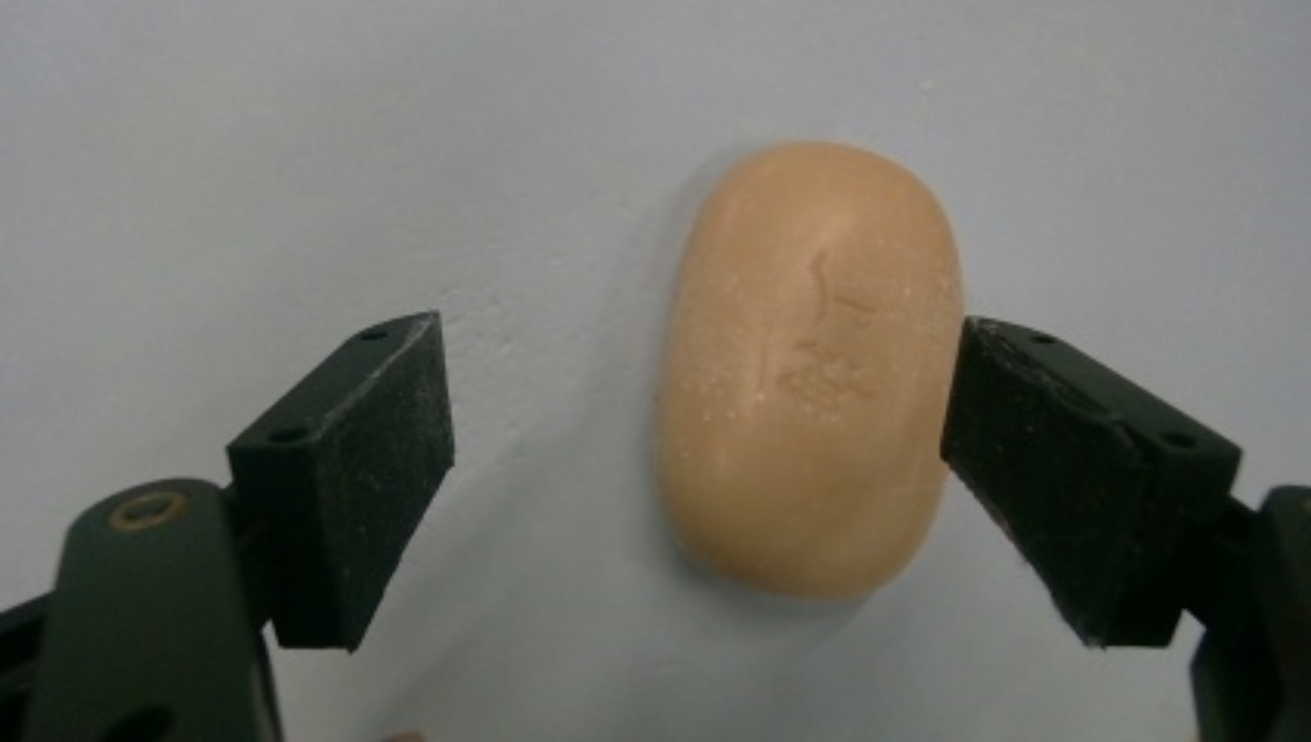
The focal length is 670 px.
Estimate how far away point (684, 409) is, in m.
0.124
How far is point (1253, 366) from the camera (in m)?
0.158
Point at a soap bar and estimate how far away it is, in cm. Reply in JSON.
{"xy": [817, 301], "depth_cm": 12.4}
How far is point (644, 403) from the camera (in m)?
0.145
